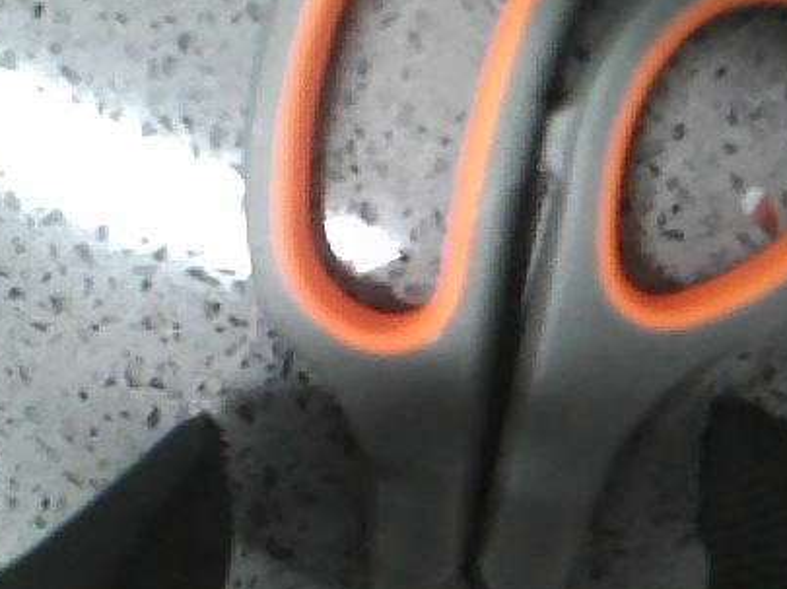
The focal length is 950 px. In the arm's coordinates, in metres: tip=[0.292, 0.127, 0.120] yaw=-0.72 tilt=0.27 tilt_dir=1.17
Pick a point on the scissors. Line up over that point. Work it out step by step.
Scissors: pixel (496, 397)
Spot straight below the gripper: (481, 480)
Offset right in the picture: about 0.002 m
Offset up in the picture: about 0.010 m
Picture right, in the arm's axes = (cos(yaw), sin(yaw)) = (cos(-0.72), sin(-0.72)) = (0.752, -0.659)
Picture up, in the arm's axes = (-sin(yaw), cos(yaw)) = (0.659, 0.752)
Move = offset right * picture right + offset up * picture up = 0.002 * (0.752, -0.659) + 0.010 * (0.659, 0.752) = (0.008, 0.006) m
Target = tip + move = (0.292, 0.127) + (0.008, 0.006) = (0.300, 0.133) m
Distance to move = sqrt(0.008^2 + 0.006^2) = 0.010 m
Already lined up (within 0.02 m)? 0.010 < 0.02, so yes
